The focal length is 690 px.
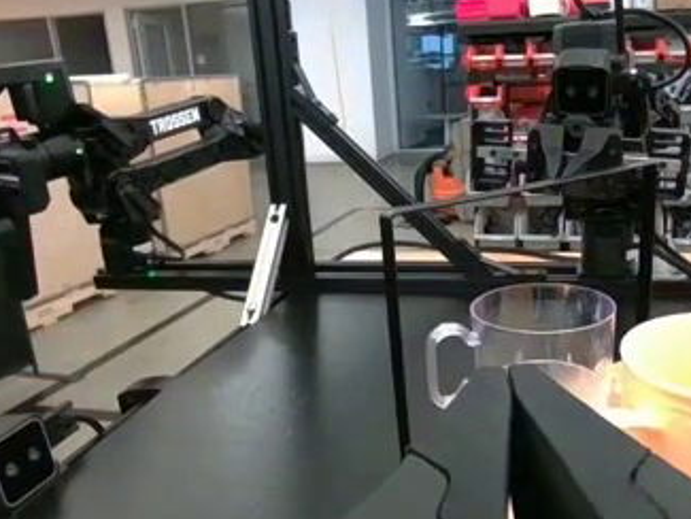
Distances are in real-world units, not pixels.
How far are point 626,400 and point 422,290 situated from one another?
1.732 ft

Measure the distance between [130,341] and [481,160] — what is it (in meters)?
1.688

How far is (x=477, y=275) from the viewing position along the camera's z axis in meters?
0.758

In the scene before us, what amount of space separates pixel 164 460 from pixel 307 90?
1.463ft

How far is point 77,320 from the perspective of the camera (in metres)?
3.375

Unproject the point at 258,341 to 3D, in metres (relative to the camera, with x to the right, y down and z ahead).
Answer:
(-0.081, 0.079, 0.678)

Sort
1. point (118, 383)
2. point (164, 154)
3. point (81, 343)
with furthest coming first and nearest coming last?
point (81, 343) → point (118, 383) → point (164, 154)

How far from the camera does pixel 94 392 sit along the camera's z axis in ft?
8.484

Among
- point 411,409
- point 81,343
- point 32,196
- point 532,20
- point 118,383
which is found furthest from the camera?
point 81,343

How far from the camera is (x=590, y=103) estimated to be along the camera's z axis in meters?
0.551

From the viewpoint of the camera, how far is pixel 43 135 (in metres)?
0.781

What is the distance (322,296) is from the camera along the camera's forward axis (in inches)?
31.07

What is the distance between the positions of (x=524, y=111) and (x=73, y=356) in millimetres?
2032

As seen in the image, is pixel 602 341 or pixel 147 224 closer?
pixel 602 341

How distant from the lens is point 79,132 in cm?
82.1

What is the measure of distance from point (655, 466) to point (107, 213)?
34.32 inches

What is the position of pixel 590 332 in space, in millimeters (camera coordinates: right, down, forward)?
(110, 33, 296)

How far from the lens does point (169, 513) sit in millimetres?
422

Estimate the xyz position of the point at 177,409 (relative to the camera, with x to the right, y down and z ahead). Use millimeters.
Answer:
(-129, 118, 555)

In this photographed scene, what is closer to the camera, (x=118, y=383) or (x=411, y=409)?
(x=411, y=409)

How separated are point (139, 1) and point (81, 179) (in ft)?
14.657

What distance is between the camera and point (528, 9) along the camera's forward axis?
2.175 metres

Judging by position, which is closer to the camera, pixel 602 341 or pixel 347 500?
pixel 602 341
